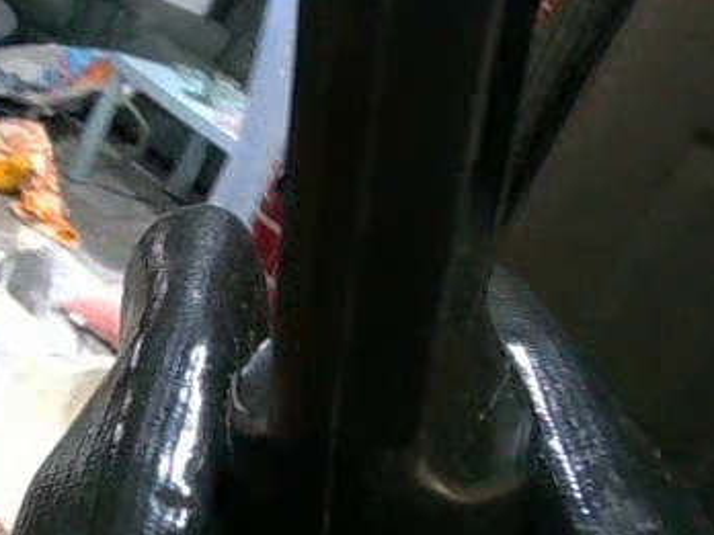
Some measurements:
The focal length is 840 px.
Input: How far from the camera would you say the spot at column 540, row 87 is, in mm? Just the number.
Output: 749
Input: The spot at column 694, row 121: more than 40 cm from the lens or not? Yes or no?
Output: yes
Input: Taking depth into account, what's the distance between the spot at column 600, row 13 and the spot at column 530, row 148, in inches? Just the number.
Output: 5.1
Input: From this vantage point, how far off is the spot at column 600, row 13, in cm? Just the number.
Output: 72.9
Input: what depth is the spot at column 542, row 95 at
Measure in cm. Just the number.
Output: 75.7
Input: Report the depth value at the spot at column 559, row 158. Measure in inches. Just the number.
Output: 30.8
